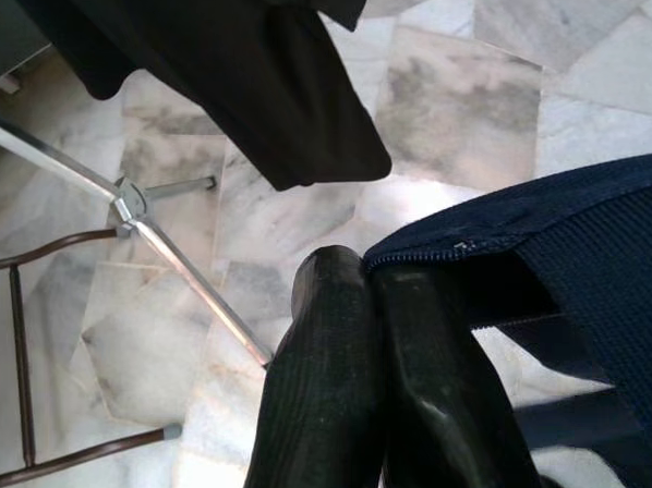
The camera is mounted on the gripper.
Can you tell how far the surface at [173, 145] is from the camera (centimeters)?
107.4
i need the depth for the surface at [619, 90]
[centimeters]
77.7
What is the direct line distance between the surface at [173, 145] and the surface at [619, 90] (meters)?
0.952
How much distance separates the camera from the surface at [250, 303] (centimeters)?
85.0
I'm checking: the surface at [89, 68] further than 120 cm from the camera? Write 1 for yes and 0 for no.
0
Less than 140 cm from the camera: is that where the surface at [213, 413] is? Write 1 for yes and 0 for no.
1
